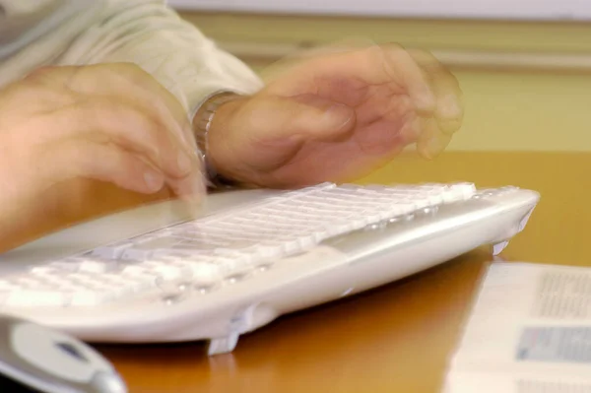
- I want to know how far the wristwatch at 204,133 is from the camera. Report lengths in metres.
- It's roughly 0.924 metres from the lens.
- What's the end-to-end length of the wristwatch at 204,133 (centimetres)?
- Around 6.3 centimetres, longest side.
